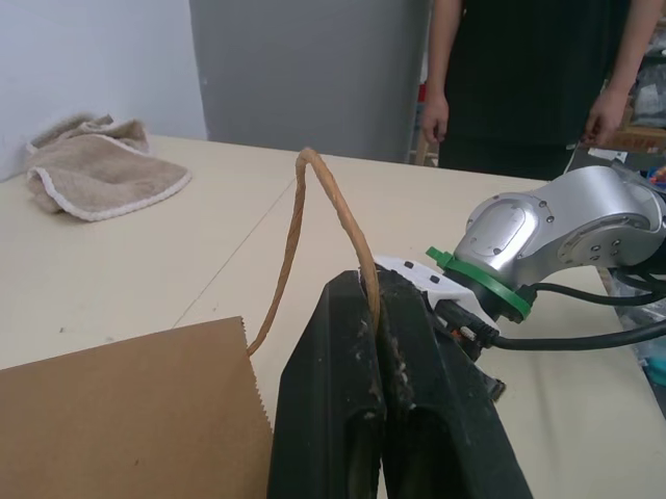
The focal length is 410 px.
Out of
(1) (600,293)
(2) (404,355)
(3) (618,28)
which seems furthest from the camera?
(3) (618,28)

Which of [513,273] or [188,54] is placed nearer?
[513,273]

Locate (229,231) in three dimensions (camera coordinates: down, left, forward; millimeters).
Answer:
(-23, 118, 469)

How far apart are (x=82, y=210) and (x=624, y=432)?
54.8 cm

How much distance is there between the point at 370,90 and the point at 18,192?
71.3cm

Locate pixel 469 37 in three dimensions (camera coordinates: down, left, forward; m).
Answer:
(-0.450, -0.287, 0.852)

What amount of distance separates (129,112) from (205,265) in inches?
19.32

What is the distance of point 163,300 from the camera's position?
0.365 m

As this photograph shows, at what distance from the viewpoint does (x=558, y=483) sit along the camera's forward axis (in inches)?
9.58

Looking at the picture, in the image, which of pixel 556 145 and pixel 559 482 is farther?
pixel 556 145

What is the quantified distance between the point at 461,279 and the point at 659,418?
0.181m

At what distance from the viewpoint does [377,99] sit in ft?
3.170

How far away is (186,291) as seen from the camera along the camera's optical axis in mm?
378

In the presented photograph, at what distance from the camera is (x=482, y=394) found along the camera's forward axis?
61 mm

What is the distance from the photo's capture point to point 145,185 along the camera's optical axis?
53.5 centimetres

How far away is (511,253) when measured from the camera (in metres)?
0.248

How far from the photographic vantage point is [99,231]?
0.463 metres

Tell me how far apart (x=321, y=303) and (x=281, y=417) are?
0.022 meters

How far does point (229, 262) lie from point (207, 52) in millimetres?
679

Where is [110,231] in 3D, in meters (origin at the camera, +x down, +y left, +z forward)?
(-0.023, 0.253, 0.464)

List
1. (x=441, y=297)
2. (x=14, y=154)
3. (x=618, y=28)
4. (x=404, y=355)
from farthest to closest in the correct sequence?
1. (x=618, y=28)
2. (x=14, y=154)
3. (x=441, y=297)
4. (x=404, y=355)

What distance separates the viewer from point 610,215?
0.744 ft
